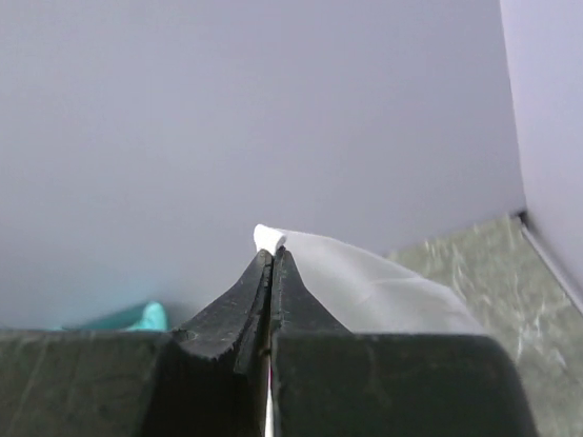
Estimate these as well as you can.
Operator: Relative to the camera, is the spot at pixel (490,83) nearer than the spot at pixel (42,294)? Yes or no?
Robot: yes
Operator: Along the viewing direction, how far away is the spot at pixel (175,88) (inches)?
Robot: 25.0 inches
Operator: how far away is the spot at pixel (575,324) from the camera in this shot
(in inches)
Robot: 24.3 inches
Operator: Is the spot at pixel (416,141) set back farther from the camera than the spot at pixel (7,237)? Yes or no?
Robot: no
Operator: Measure the straight-line distance from the spot at pixel (490,83) to the spot at pixel (491,159). (in inches)
Robot: 5.8 inches
Operator: Straight-line distance, the spot at pixel (416,141) to the spot at pixel (575,324) (inches)?
Robot: 14.5 inches
Operator: How far is the spot at pixel (491,159) from where the picture was taken (inches)?
Robot: 28.9 inches
